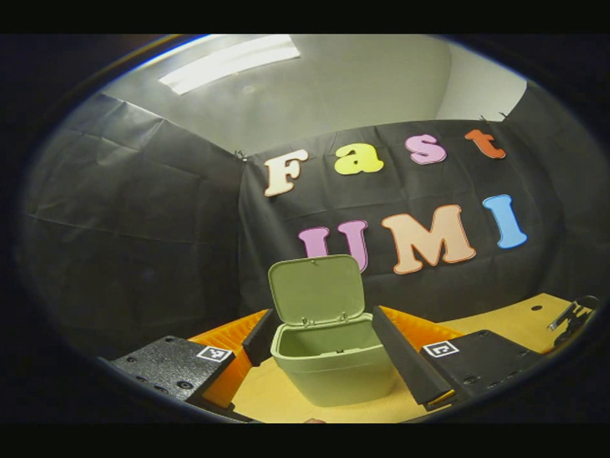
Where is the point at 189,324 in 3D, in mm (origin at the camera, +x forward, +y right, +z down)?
(591, -455, 409)

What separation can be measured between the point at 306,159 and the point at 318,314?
891mm

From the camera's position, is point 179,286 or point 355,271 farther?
point 179,286

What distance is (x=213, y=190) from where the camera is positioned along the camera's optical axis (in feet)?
3.019

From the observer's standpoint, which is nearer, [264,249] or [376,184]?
[376,184]

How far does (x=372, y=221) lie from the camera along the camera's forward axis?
2.558 feet

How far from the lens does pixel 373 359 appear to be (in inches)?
8.72

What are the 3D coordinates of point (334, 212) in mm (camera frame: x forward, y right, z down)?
(860, 128, -84)

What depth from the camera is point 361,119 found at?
1.246 m

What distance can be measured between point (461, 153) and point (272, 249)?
1059 millimetres

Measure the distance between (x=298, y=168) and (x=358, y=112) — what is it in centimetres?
82.2

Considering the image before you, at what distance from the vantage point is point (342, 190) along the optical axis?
2.880 ft

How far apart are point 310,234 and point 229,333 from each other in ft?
2.575

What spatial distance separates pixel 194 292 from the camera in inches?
26.35

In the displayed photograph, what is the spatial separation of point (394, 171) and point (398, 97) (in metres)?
1.019

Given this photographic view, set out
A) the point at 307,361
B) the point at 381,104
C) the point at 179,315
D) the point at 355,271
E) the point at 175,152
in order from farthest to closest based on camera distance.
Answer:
1. the point at 381,104
2. the point at 175,152
3. the point at 179,315
4. the point at 355,271
5. the point at 307,361

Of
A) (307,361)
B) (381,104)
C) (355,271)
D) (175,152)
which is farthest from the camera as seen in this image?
(381,104)

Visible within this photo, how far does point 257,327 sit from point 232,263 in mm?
878

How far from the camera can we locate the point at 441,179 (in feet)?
2.269

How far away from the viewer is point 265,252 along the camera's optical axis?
0.965 meters

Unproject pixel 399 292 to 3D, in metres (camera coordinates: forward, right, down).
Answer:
(0.709, 0.379, 0.296)

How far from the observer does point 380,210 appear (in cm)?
77.8

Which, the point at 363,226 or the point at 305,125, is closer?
the point at 363,226
